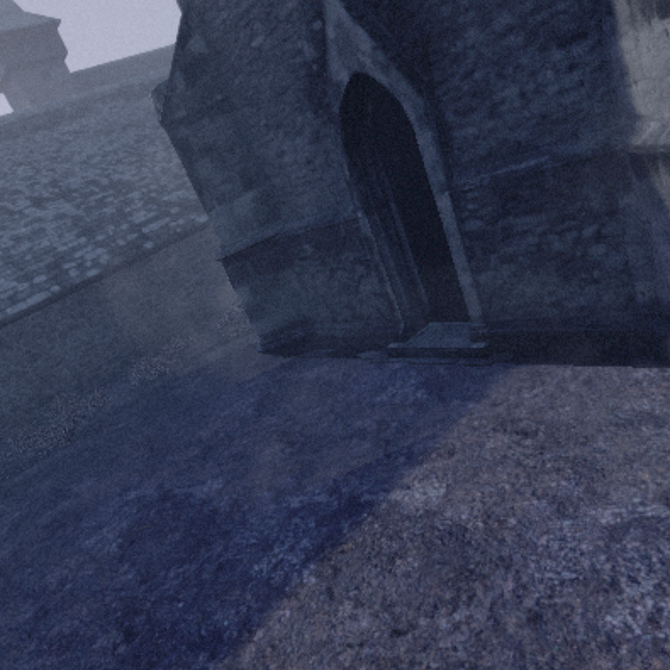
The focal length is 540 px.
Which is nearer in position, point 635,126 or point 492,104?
point 635,126

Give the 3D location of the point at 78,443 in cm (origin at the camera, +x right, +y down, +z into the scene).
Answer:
(-573, 245, 1160)

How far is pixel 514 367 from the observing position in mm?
7468

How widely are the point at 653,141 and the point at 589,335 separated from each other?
2.35 m

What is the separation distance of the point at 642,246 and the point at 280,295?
6.45 m

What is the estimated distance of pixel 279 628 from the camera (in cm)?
464

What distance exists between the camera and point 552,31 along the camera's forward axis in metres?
6.05

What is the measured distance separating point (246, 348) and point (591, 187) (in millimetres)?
8898

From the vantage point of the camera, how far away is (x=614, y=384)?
20.5 feet

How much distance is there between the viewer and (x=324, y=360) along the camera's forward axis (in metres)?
10.5

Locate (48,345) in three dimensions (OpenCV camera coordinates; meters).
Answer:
(-8.24, 0.33, 15.09)

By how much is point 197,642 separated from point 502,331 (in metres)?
5.48

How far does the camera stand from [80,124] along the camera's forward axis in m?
21.1

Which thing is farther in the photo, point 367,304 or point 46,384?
point 46,384

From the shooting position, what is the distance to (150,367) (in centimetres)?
1418

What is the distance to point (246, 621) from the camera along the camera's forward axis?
4850 mm

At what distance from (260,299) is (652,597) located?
27.7ft

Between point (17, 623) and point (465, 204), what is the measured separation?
7723 millimetres

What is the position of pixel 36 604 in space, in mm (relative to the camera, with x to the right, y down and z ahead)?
(-3786, 3423, 6370)

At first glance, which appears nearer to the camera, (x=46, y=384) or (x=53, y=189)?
(x=46, y=384)

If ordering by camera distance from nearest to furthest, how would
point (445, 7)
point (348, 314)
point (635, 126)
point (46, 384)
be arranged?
point (635, 126)
point (445, 7)
point (348, 314)
point (46, 384)

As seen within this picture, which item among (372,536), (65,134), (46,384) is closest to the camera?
(372,536)

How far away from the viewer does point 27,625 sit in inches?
238
